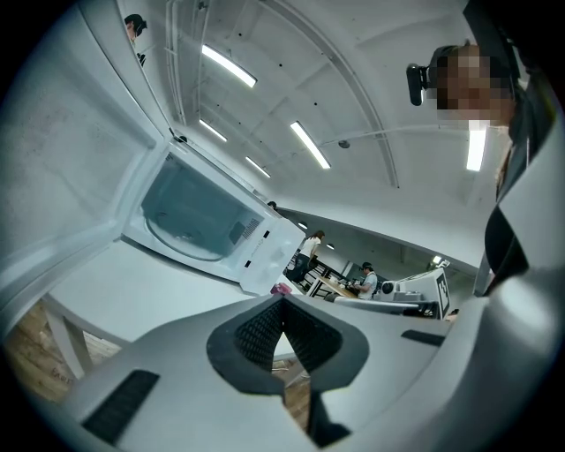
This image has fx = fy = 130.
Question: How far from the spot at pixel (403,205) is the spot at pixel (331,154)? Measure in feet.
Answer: 7.0

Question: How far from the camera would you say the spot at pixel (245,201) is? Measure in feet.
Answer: 1.0

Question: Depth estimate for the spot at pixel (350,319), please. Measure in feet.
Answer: 0.2

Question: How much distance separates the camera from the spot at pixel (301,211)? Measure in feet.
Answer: 14.3

